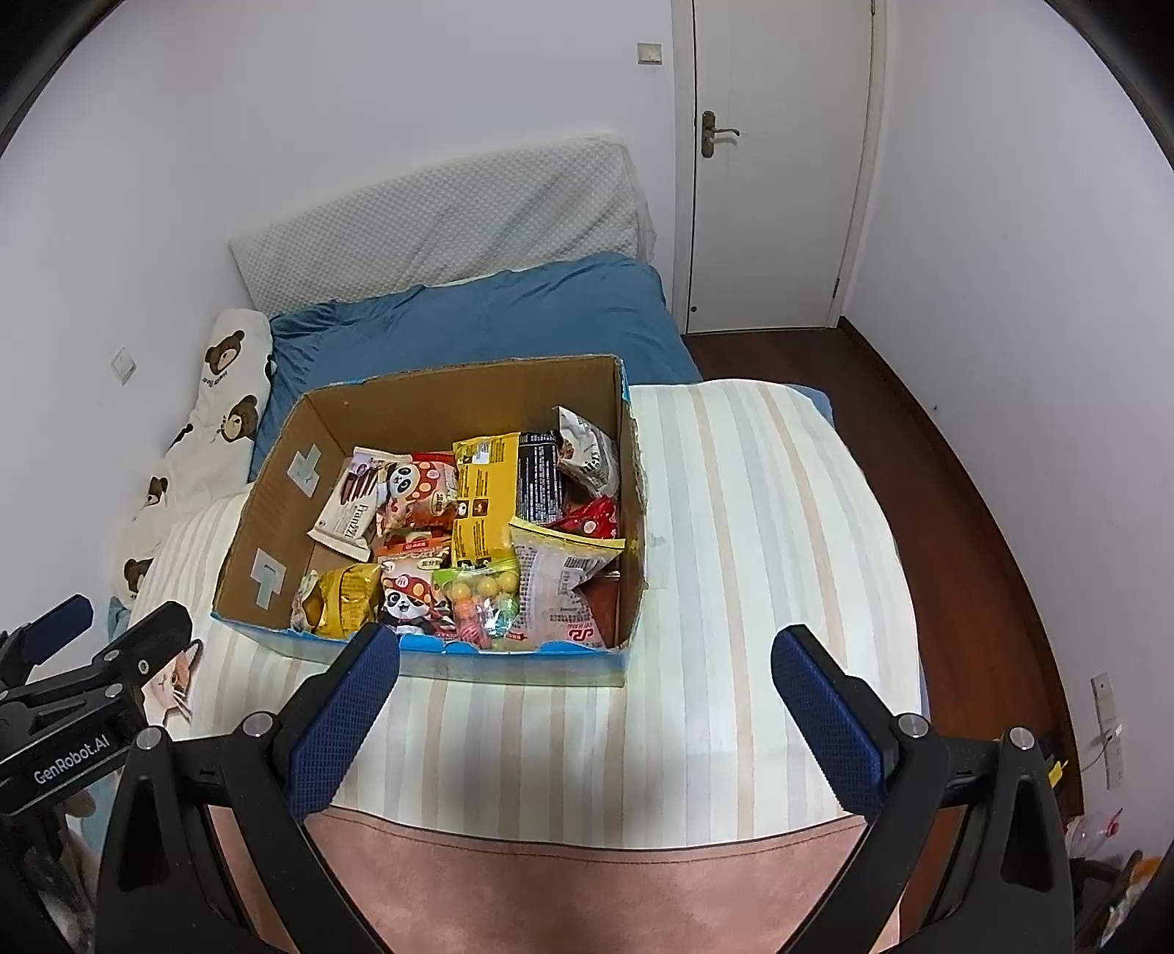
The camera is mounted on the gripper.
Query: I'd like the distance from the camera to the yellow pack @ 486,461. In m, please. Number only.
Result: 0.395
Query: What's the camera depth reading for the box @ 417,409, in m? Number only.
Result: 0.411
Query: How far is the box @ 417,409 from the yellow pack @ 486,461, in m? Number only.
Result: 0.093
